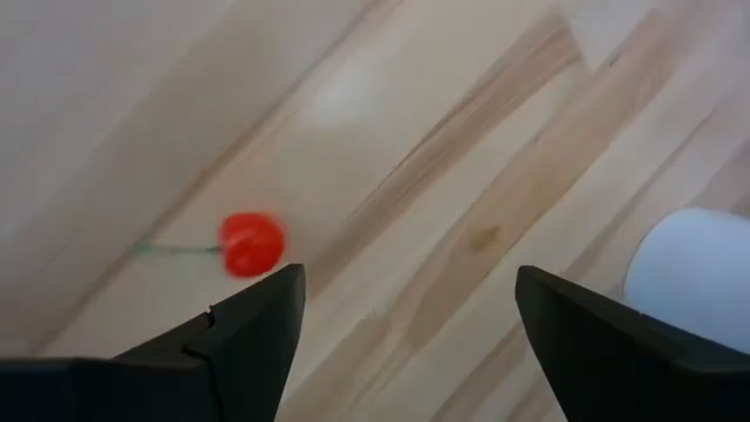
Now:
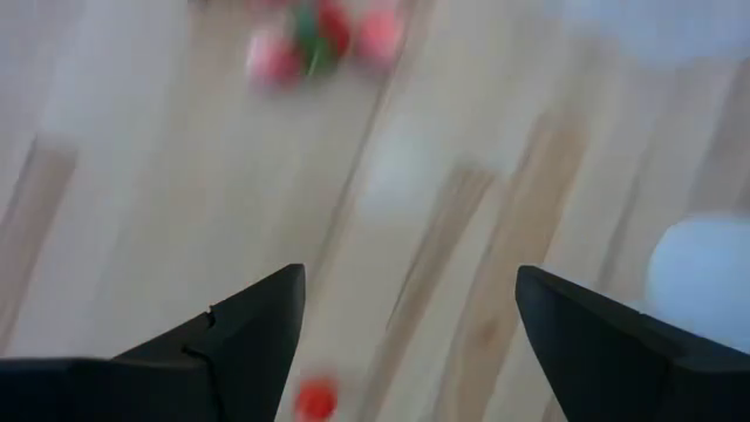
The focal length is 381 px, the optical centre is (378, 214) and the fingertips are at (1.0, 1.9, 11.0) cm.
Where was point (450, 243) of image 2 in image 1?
[491, 118]
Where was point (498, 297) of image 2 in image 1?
[511, 206]
